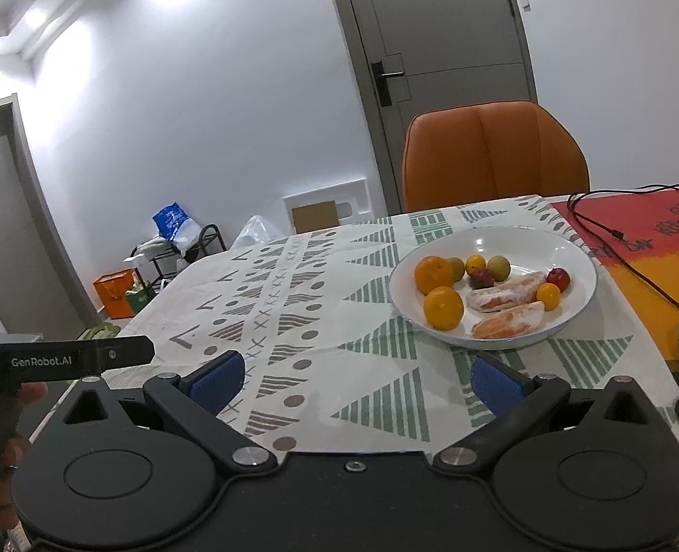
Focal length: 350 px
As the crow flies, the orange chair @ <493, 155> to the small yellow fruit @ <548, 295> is 62 cm.
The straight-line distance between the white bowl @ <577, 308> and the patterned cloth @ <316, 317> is 27 cm.
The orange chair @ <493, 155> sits 78 cm from the camera.
